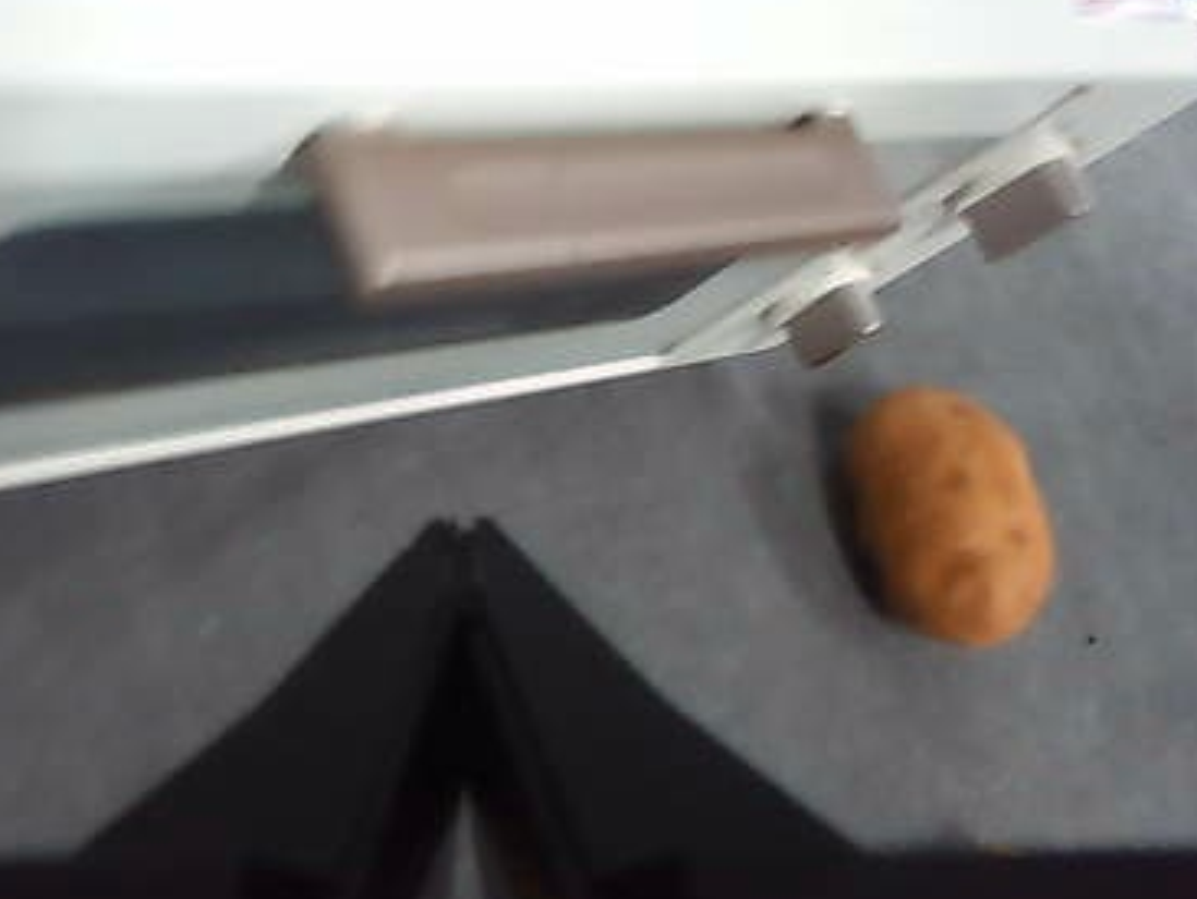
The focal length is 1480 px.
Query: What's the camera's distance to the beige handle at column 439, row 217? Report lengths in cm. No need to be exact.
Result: 24 centimetres.
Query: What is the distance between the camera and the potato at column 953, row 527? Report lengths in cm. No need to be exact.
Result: 49 centimetres.
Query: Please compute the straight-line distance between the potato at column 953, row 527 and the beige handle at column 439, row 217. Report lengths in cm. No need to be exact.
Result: 32 centimetres.
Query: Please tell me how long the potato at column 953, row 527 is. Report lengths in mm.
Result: 91 millimetres.
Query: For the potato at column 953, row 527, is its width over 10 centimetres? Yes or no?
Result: No.
